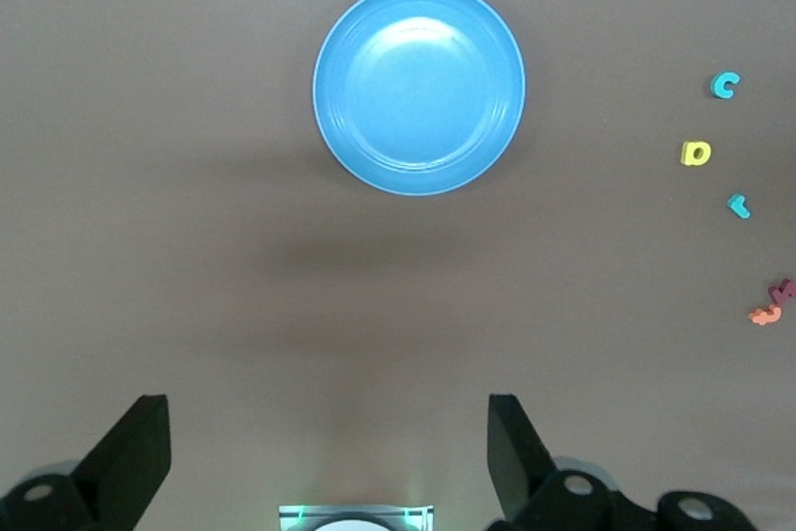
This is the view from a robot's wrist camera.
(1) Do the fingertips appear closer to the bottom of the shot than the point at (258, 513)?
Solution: No.
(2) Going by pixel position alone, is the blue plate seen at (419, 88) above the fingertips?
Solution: Yes.
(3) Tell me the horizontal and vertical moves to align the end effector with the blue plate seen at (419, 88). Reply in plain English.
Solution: 6.2 cm right and 13.9 cm up to line up with the blue plate.
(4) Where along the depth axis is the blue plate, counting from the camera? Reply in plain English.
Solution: That's 52.0 cm.
